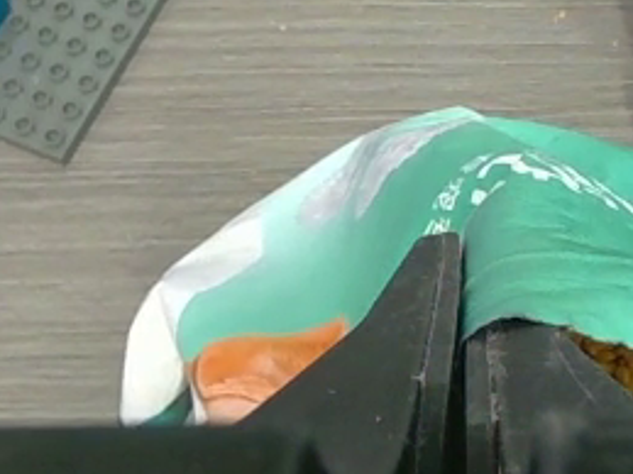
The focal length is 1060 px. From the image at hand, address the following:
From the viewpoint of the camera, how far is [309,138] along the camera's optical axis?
531mm

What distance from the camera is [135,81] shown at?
21.49 inches

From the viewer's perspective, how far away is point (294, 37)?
1.807ft

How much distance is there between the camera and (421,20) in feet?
1.805

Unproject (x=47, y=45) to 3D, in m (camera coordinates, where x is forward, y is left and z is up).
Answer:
(0.545, 0.132, 0.097)

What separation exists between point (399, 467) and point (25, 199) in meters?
0.474

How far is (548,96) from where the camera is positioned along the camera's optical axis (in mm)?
532

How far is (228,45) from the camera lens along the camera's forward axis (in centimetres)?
55.1

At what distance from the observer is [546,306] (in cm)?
11.6

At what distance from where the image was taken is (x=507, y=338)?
0.348 feet

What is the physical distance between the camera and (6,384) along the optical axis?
49.7 centimetres

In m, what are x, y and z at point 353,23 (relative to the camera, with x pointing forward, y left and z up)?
(0.552, -0.020, 0.113)

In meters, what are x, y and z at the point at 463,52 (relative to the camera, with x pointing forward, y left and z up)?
(0.543, -0.077, 0.096)
